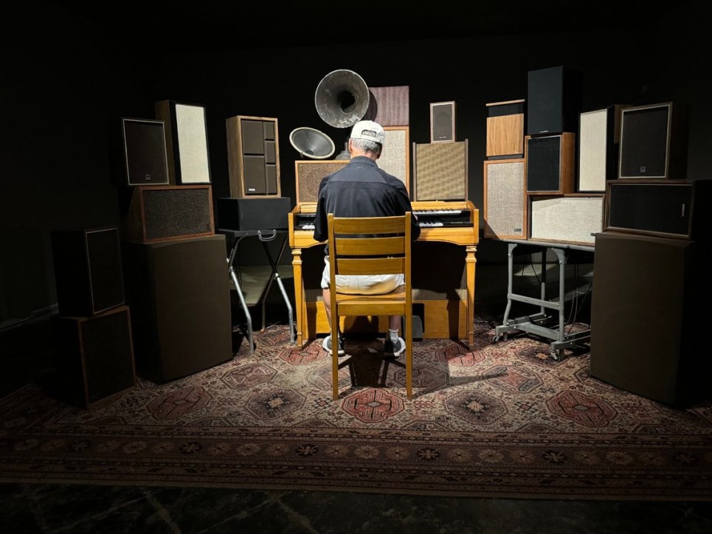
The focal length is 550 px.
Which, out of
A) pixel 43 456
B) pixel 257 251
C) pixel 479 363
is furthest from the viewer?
pixel 257 251

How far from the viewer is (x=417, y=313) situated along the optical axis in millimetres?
3605

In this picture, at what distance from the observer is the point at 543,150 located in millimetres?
3201

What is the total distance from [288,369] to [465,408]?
1.05 metres

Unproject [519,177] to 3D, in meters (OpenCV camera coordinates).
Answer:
(1.00, -0.55, 3.35)

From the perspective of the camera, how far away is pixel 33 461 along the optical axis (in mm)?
2098

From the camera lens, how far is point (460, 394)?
265 centimetres

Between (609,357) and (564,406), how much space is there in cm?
40

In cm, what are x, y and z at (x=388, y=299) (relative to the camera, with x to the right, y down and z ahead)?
(16, 16, 262)

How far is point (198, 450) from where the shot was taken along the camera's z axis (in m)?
2.16

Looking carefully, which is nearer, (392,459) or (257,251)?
(392,459)

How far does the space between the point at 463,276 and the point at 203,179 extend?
169cm

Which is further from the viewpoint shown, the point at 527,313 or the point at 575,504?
the point at 527,313

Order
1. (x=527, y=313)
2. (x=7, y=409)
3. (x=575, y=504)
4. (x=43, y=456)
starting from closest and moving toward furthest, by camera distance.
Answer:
(x=575, y=504) < (x=43, y=456) < (x=7, y=409) < (x=527, y=313)

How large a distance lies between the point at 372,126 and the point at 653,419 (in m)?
1.90

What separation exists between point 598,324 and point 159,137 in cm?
241

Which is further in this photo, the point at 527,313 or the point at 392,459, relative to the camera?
the point at 527,313

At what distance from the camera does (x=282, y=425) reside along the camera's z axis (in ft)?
7.76

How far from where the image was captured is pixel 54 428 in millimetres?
2364

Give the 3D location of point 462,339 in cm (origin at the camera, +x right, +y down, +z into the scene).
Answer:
(68, 47, 350)

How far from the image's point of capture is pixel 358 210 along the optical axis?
273 cm

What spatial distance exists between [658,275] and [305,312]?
2.02 meters

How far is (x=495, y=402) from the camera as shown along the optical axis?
8.39ft
